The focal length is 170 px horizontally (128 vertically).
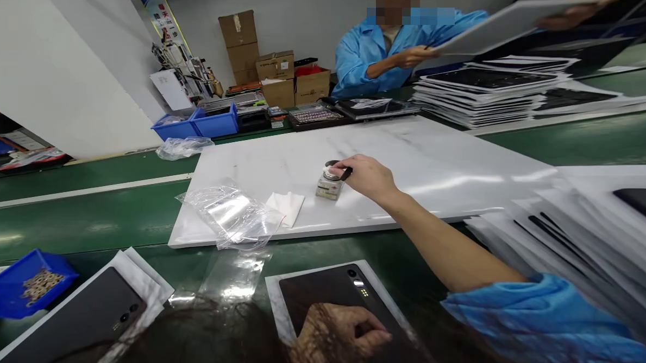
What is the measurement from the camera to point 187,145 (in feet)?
1.911

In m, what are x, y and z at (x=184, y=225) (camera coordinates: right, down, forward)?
(-0.331, 0.153, 0.349)

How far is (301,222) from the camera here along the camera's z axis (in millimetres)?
417

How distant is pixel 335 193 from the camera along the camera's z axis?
44.9 centimetres

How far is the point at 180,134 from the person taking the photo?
0.631m

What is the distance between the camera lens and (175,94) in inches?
25.52

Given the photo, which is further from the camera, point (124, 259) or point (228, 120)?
point (228, 120)

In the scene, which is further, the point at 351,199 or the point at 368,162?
the point at 351,199

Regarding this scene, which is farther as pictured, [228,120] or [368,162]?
[228,120]

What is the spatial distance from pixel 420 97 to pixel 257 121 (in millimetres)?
722

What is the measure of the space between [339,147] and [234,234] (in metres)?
0.512

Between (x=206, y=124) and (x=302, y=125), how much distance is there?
17.72 inches

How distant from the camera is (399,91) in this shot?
1300 millimetres

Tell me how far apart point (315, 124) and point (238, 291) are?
30.19 inches

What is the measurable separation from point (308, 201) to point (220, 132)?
644mm

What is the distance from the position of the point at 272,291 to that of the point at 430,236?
0.289 meters

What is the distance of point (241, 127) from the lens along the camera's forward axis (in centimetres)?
78.4

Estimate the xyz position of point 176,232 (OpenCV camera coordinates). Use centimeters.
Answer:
(-33.8, 17.3, 33.2)

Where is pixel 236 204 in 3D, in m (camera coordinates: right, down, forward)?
(-0.203, 0.078, 0.389)

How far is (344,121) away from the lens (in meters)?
0.779

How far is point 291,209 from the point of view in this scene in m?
0.435
